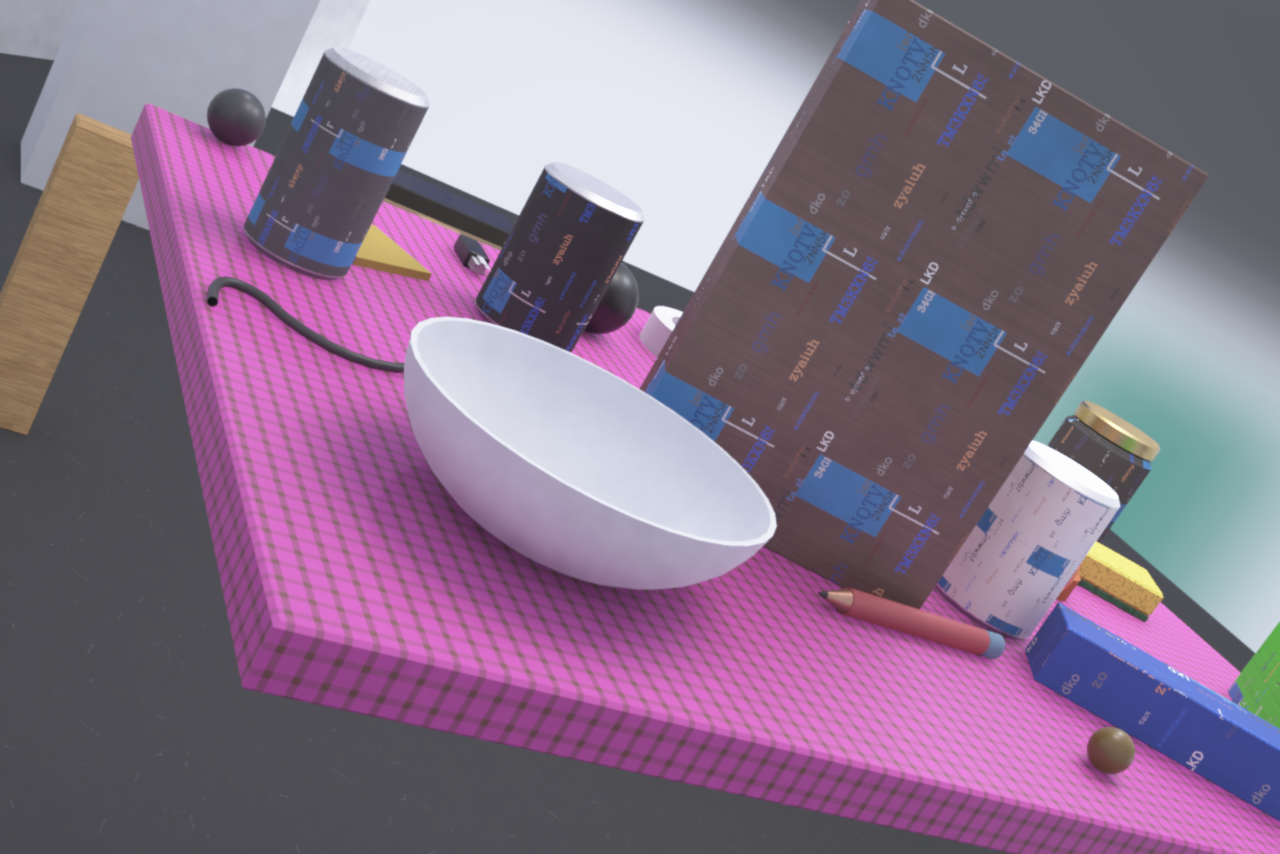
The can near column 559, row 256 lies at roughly 92 centimeters from the camera.
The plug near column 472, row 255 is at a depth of 105 centimeters.
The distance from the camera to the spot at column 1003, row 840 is 70 centimeters.
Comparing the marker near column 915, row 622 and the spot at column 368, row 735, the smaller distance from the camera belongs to the marker near column 915, row 622.
